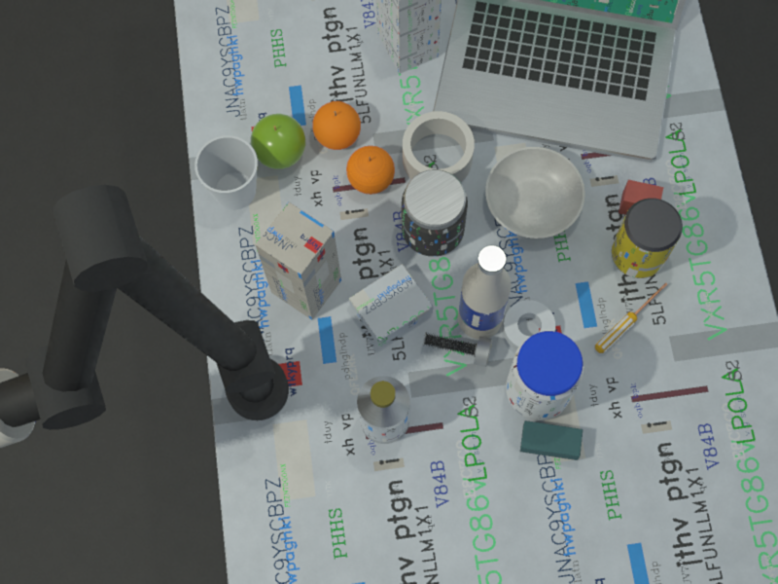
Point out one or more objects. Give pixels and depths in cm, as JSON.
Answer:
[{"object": "bowl", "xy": [535, 192], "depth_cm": 165.1}, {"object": "jar", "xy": [544, 375], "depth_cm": 143.1}]

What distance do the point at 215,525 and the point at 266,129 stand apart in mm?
907

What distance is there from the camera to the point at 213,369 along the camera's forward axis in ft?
5.19

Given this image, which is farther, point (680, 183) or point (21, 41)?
point (21, 41)

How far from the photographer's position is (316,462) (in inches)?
60.64

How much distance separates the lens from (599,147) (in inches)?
65.47

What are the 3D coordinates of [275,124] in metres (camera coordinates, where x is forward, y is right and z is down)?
(1.617, -0.153, -0.227)

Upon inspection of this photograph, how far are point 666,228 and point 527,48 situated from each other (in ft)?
1.20

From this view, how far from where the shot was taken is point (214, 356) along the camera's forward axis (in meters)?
1.30

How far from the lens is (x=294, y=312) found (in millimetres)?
1605

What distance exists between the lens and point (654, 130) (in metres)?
1.67

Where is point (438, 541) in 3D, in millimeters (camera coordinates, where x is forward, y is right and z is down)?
(1507, 62, 314)

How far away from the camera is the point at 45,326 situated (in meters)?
2.35

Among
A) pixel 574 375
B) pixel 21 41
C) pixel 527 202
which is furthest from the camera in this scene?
pixel 21 41

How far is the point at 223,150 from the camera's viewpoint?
5.298 feet

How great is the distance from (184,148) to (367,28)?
83.2cm

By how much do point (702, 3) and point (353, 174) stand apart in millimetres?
1277

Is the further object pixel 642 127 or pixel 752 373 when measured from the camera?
pixel 642 127
